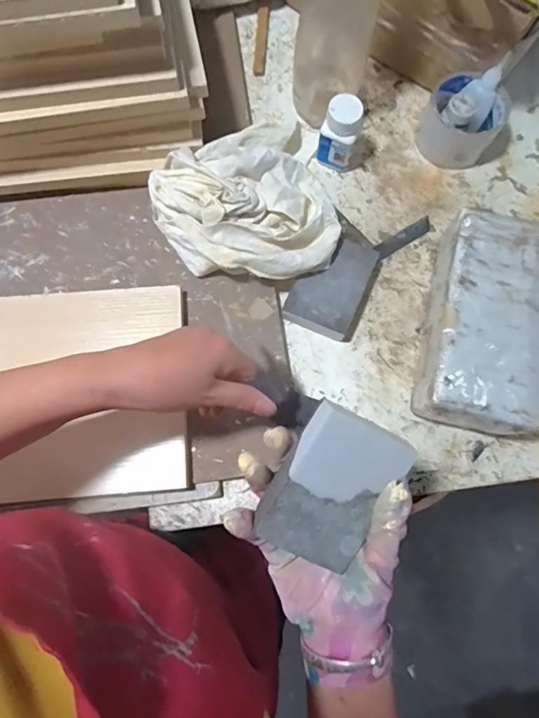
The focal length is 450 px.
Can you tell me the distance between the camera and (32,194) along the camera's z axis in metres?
0.492

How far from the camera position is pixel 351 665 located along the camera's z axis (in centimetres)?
29.5

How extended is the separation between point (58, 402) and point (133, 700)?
0.558 feet

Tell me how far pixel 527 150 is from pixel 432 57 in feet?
0.517

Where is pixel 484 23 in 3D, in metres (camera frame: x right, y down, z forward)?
(0.217, -0.340, 0.457)

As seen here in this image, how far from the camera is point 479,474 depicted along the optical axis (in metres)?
0.444

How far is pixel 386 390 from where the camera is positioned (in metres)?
0.466

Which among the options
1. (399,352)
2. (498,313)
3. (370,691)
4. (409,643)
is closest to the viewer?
(370,691)

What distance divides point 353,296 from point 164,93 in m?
0.256

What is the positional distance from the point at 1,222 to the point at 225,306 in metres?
0.266

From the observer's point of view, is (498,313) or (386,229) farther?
(386,229)

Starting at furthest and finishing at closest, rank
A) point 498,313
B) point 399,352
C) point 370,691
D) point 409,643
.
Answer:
point 409,643 → point 399,352 → point 498,313 → point 370,691

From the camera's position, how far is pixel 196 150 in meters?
0.469

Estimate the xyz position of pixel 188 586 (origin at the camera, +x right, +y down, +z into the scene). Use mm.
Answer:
(-53, 148, 294)

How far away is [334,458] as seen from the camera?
0.288 meters

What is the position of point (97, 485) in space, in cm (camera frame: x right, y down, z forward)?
(-15.7, 11.6, 41.3)

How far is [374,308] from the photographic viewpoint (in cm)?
48.5

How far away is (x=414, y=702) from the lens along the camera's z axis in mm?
1188

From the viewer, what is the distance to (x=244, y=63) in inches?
21.99

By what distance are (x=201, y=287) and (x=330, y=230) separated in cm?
14.5

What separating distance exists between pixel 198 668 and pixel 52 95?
1.460ft

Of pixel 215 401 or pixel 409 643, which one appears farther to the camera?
pixel 409 643

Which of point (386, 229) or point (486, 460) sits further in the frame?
point (386, 229)
